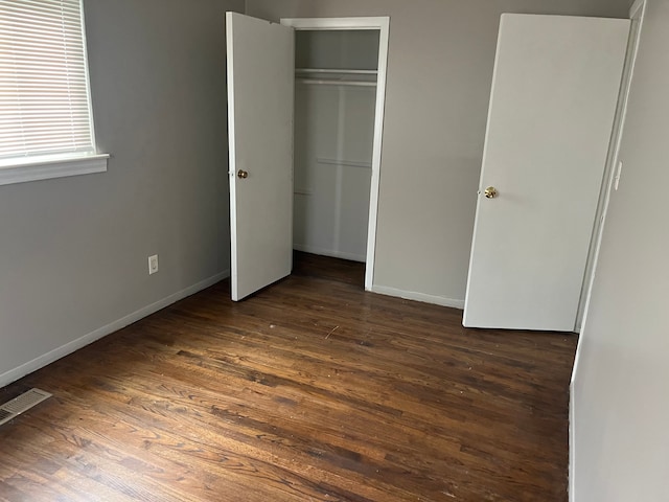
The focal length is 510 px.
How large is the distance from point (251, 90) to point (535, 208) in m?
1.91

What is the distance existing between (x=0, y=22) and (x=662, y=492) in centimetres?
278

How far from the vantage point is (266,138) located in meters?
3.48

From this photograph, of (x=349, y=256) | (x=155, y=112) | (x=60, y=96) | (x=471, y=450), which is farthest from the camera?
(x=349, y=256)

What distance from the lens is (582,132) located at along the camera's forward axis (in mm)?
2879

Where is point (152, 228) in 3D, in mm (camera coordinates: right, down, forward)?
(-1148, -141, 3199)

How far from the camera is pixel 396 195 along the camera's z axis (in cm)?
360

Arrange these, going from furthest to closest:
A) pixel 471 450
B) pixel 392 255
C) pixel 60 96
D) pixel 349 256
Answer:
pixel 349 256 > pixel 392 255 > pixel 60 96 > pixel 471 450

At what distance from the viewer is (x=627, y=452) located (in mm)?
1179

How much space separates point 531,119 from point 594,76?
384 millimetres

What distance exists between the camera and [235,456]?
2037 mm

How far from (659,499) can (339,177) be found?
12.7 ft

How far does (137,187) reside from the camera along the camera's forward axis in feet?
9.97

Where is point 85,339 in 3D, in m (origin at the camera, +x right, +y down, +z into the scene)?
(-1.39, 0.49, 2.84)

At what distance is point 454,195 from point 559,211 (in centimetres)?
69

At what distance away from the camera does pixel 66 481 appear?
1.88 metres

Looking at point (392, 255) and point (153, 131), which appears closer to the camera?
point (153, 131)

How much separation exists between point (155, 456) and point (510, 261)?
226cm

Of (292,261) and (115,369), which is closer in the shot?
(115,369)

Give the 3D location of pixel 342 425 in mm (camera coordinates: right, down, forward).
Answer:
(35, 773, 2258)

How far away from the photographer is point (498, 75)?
2.86 meters

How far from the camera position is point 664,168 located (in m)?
1.27
